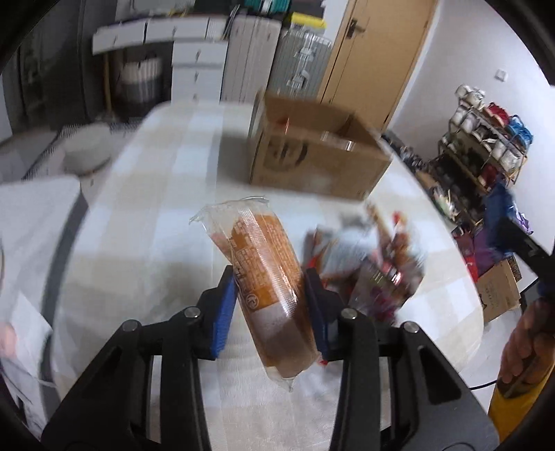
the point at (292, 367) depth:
0.099 m
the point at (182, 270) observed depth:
0.232 m
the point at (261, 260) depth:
0.115 m
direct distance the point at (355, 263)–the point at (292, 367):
0.166 m
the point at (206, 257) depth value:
0.252 m
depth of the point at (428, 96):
1.931 m
